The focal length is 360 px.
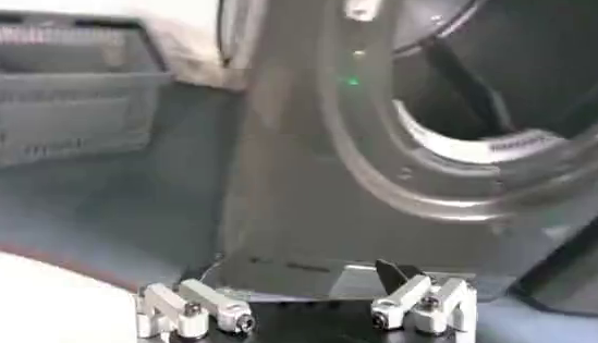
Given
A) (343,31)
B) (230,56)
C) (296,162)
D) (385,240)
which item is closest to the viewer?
(343,31)

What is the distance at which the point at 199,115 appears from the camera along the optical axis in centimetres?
111.3

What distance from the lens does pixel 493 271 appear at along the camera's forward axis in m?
0.74

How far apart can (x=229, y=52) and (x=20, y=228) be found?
0.82 m

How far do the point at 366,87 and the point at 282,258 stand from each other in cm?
31.2

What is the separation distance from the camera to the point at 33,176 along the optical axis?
0.75 meters

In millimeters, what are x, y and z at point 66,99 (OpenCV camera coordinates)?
(-453, -140, 688)

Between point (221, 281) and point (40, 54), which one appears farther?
point (40, 54)

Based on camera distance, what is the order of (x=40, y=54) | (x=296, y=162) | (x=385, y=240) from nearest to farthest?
(x=296, y=162) → (x=385, y=240) → (x=40, y=54)

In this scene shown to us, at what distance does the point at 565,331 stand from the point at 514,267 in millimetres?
256

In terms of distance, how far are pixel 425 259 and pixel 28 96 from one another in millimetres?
788

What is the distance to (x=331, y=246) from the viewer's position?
587 millimetres

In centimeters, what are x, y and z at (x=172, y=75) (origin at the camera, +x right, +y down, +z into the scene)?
(-27.0, -20.4, 76.5)

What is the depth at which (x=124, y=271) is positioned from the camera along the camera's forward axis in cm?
63.6

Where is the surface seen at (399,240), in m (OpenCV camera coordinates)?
(0.168, 0.116, 0.605)

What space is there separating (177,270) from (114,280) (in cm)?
10.8

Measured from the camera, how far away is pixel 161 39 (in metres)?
1.12

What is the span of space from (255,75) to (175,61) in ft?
2.84

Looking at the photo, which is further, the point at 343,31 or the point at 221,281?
the point at 221,281

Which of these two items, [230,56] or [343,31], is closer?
[343,31]

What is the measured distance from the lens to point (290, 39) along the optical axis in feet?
1.27

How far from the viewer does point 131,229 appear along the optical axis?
713mm

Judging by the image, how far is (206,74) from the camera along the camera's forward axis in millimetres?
1233
